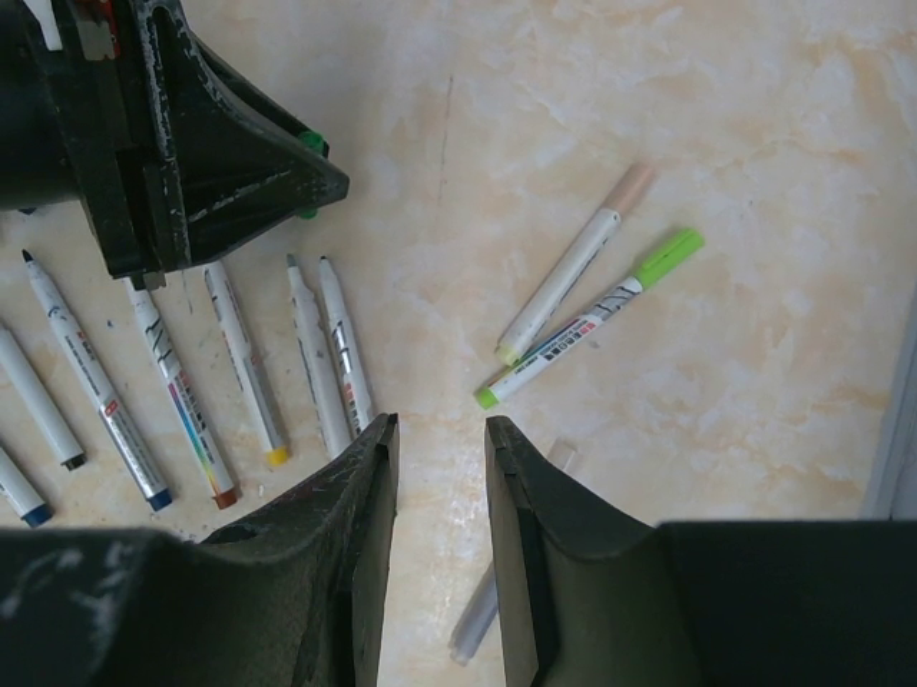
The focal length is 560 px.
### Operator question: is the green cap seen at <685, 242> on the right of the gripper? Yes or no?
yes

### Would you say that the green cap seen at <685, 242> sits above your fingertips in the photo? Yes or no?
Yes.

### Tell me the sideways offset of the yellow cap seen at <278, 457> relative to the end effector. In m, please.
Roughly 0.081 metres to the left.

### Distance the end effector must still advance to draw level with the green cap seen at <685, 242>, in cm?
Still 14.2 centimetres.

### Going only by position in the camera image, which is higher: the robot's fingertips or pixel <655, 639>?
In the camera image, the robot's fingertips appear higher than pixel <655, 639>.

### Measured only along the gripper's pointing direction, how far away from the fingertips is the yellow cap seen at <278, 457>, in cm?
Something like 5.1 centimetres.

